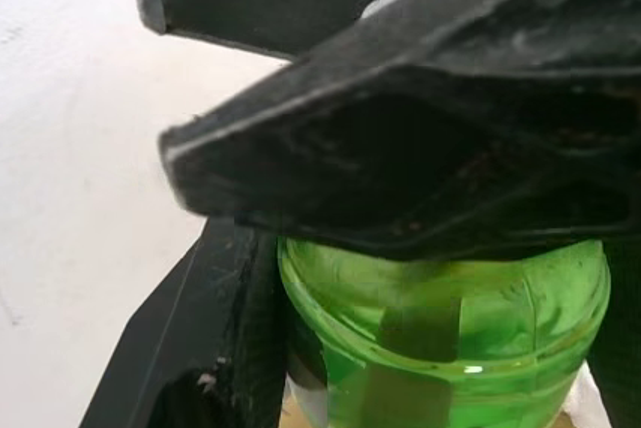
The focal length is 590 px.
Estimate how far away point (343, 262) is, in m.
0.066
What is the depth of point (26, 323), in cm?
21.3
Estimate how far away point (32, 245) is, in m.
0.212
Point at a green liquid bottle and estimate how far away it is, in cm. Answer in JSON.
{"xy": [440, 335], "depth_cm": 6.3}
